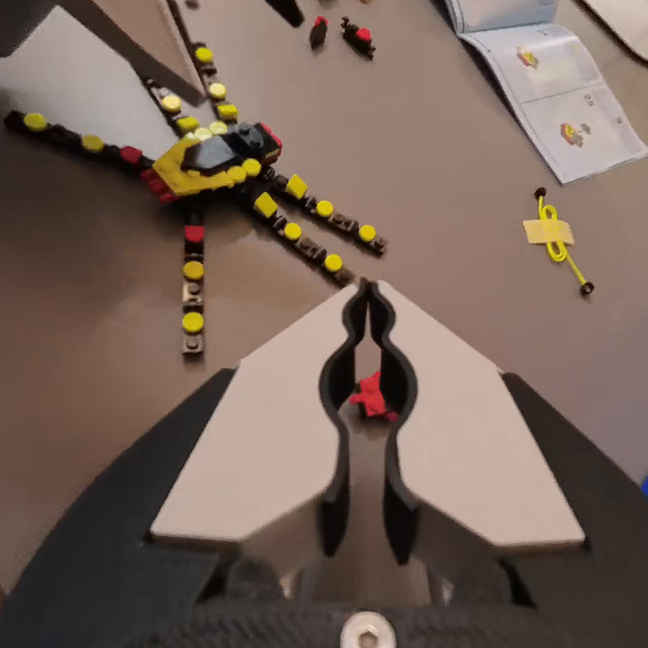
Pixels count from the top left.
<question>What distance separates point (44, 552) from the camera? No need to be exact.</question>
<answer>7 centimetres</answer>
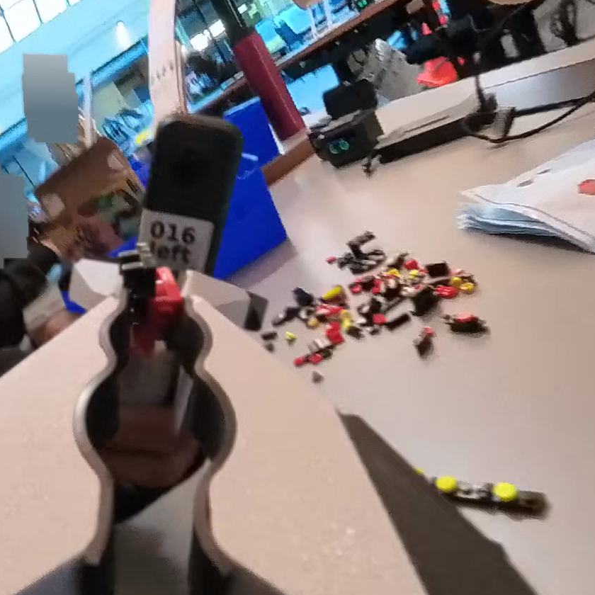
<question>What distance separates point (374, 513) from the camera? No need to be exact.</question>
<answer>8 centimetres</answer>
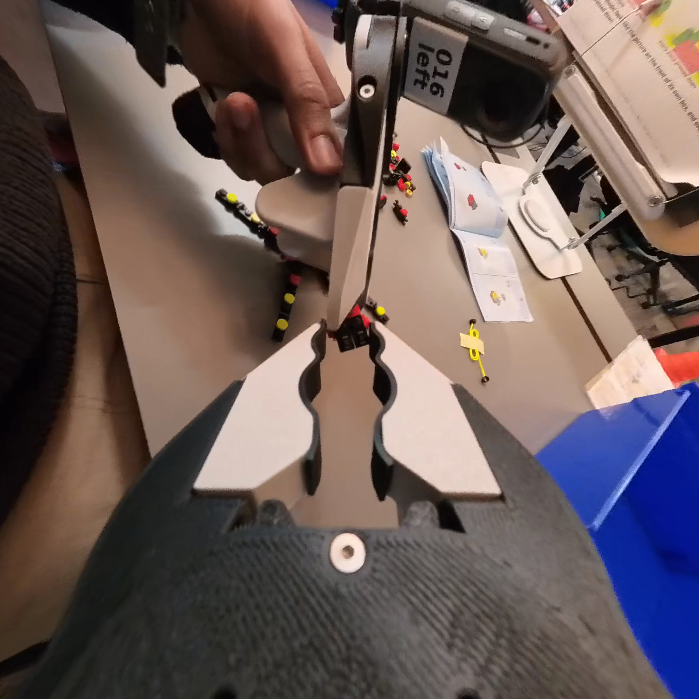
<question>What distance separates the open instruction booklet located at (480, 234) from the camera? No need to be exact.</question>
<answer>41 centimetres</answer>
